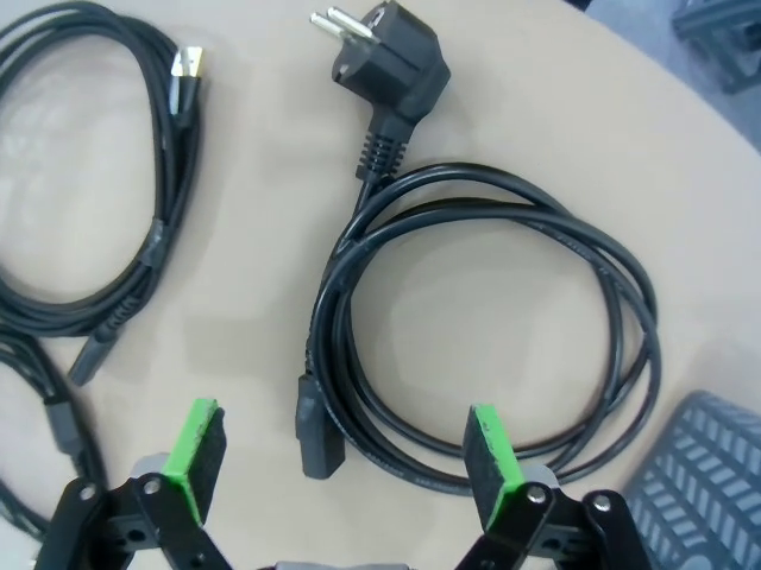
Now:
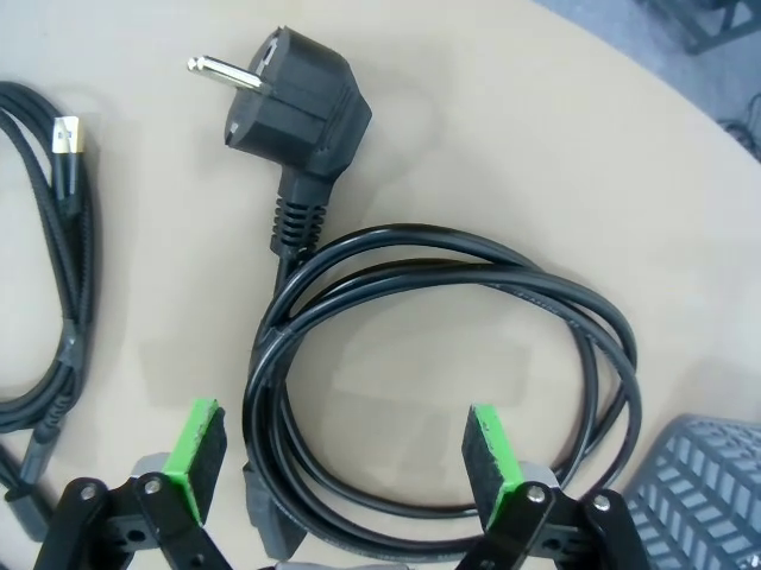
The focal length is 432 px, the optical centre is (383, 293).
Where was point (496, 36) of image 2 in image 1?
[549, 32]
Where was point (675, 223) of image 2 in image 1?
[693, 203]
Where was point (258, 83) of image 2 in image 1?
[370, 35]
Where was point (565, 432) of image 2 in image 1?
[592, 385]
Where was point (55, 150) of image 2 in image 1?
[175, 73]
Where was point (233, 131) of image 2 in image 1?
[342, 71]
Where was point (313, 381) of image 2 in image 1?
[375, 302]
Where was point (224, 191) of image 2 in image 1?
[320, 127]
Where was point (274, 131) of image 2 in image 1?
[379, 71]
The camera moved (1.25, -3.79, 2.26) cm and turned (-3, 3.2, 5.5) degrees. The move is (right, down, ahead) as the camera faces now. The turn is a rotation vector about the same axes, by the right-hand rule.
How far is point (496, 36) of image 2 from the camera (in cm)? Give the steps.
Same point in image 1: (549, 32)
Lens distortion: too large to triangulate
Estimated depth ≈ 13.0 cm
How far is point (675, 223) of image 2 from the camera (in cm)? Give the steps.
Same point in image 1: (693, 203)
Lens distortion: too large to triangulate
Estimated depth ≈ 15.7 cm
